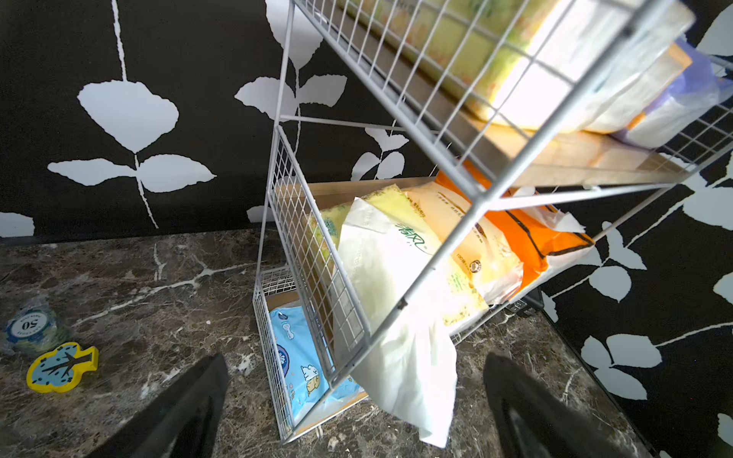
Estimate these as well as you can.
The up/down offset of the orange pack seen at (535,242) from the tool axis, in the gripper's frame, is 42 mm down.
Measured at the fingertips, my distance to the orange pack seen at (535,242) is 234 mm.
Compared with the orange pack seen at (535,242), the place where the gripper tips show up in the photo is lower.
